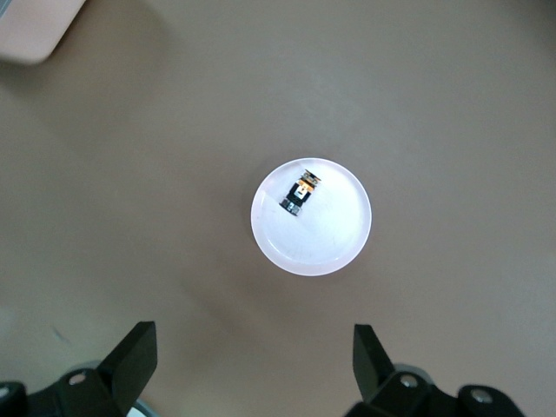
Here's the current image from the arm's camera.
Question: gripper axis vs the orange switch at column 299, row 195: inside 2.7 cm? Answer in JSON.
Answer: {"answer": false}

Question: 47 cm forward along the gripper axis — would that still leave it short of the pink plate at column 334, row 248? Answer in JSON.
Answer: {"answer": false}

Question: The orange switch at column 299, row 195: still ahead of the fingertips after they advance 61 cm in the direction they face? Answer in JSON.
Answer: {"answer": false}

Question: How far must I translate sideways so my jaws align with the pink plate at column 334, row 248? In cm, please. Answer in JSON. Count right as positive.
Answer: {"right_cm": 10.2}

